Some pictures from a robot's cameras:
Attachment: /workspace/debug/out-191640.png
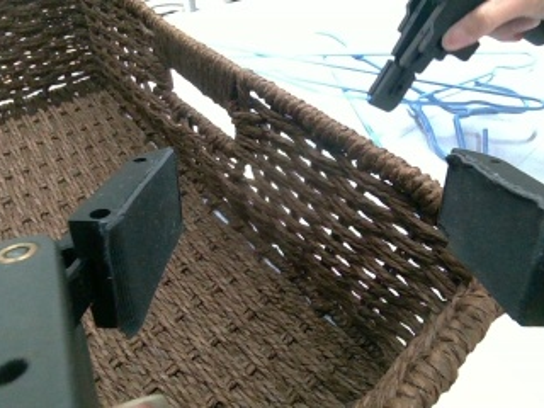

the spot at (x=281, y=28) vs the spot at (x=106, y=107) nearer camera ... the spot at (x=106, y=107)
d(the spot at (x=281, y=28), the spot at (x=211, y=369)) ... 439 millimeters
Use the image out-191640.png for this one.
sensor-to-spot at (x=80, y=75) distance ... 356 millimeters
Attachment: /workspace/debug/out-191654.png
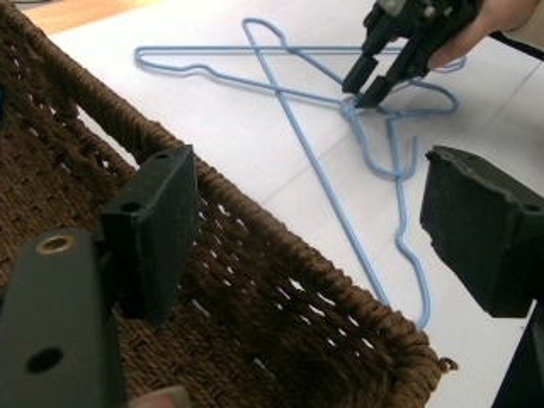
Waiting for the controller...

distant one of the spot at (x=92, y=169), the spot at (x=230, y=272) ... the spot at (x=92, y=169)
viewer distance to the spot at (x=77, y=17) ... 440 millimeters
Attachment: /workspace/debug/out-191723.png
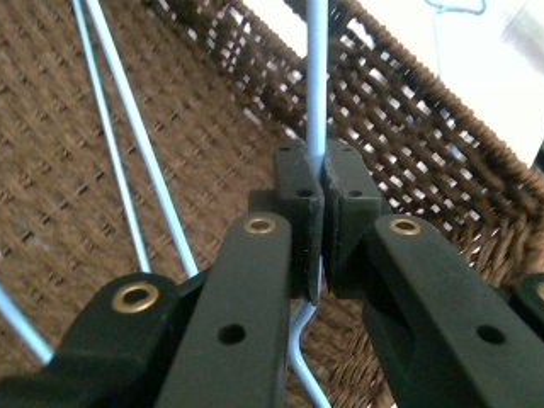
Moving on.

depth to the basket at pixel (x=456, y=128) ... 184 millimeters
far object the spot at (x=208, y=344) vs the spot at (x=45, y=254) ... the spot at (x=45, y=254)
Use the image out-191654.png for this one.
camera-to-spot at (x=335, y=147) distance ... 338 millimeters
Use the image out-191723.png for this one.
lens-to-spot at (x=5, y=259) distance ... 192 millimeters
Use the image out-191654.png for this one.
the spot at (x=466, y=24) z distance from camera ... 290 millimeters
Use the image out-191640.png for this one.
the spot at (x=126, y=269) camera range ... 77 millimeters
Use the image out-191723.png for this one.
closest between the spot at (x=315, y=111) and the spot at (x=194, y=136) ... the spot at (x=315, y=111)
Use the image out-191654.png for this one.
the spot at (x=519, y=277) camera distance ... 78 millimeters
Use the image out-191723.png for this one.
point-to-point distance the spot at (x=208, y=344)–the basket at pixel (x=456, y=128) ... 177 millimeters
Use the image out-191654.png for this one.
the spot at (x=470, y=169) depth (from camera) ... 93 millimeters
